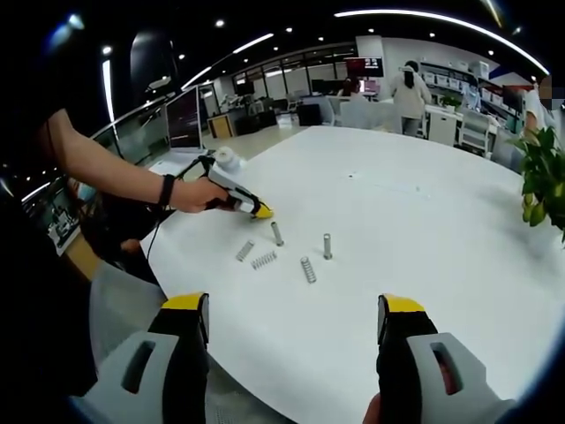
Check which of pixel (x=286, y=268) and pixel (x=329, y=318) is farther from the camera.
pixel (x=286, y=268)
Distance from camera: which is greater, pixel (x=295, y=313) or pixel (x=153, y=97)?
pixel (x=153, y=97)
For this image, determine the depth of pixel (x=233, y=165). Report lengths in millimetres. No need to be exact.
~344 millimetres
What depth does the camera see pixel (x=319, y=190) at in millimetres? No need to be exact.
~528 millimetres
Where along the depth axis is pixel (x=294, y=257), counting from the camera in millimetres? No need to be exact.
~361 millimetres
